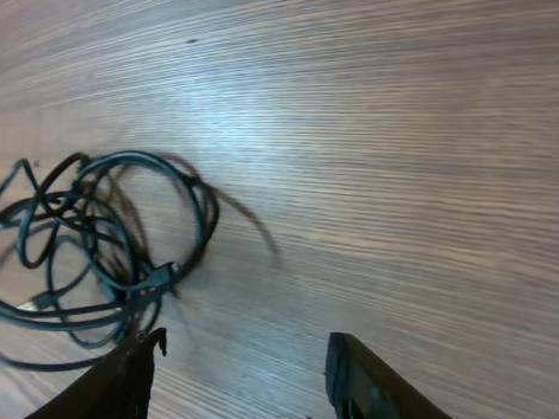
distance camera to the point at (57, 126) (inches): 14
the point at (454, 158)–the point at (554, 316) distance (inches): 3
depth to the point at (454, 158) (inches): 8
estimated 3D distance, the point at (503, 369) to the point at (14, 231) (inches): 19
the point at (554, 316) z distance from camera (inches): 7
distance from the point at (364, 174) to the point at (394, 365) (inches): 4
